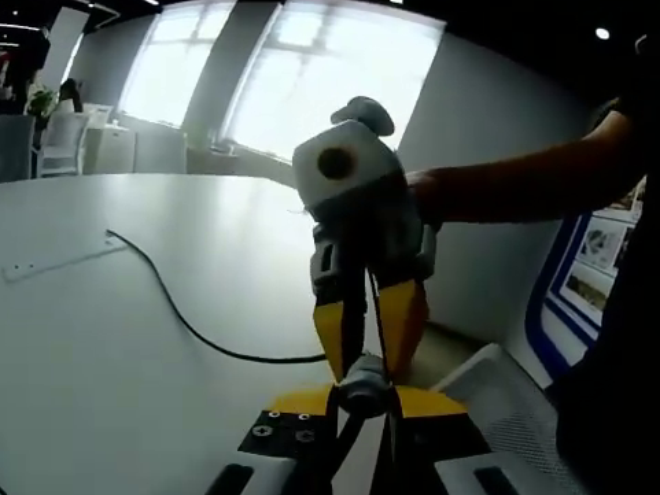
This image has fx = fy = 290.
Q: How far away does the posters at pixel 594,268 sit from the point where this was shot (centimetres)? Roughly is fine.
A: 122
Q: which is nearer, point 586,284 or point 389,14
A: point 586,284
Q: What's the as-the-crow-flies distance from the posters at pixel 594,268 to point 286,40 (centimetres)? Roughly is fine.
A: 343
